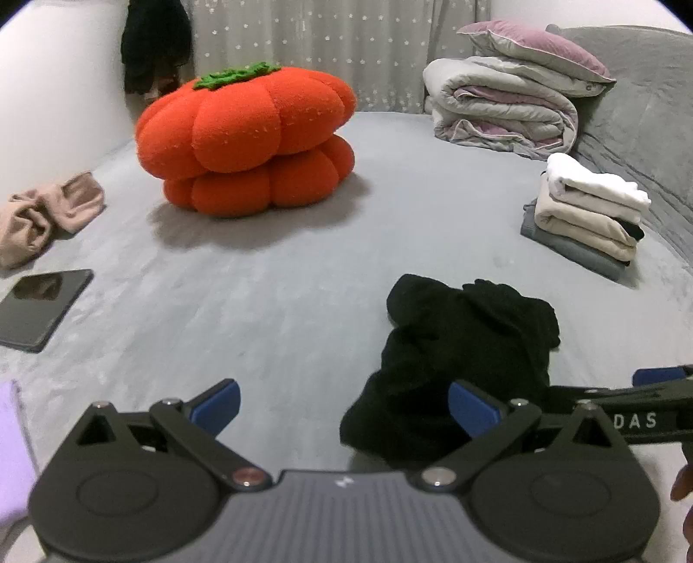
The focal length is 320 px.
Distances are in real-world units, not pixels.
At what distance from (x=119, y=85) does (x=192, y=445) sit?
8.864 feet

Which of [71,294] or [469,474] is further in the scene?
[71,294]

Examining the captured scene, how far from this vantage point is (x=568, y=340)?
0.299m

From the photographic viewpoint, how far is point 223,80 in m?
0.370

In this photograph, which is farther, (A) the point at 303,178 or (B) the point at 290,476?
(A) the point at 303,178

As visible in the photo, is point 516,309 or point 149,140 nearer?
point 516,309

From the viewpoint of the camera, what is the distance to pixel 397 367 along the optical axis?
0.204 meters

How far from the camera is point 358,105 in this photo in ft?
6.636

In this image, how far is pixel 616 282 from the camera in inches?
14.96

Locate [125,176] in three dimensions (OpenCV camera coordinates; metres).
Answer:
(-0.645, -0.379, 0.737)

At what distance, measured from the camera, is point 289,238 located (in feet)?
1.450

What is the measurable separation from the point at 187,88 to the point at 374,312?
466mm

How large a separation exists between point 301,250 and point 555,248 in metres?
0.393

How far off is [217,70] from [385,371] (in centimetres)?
254.3

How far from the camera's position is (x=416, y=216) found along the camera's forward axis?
49.6 cm

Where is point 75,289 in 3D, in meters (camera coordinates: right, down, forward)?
(-0.395, -0.023, 0.353)

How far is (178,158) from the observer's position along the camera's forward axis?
357mm
